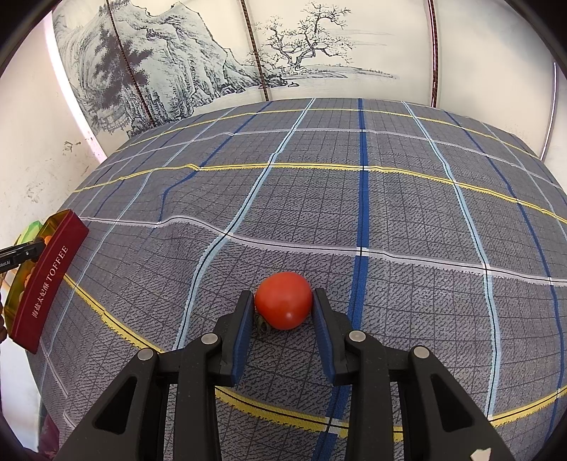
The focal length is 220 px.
(1) Edge to edge, how wide is the red tomato at (x=284, y=298), in cm? Leave out the unit.
Solution: 3.0
(2) Please tell me the depth of the red tomato at (x=284, y=298) as seen from the camera. Answer in cm. Leave out the unit.
Solution: 10.5
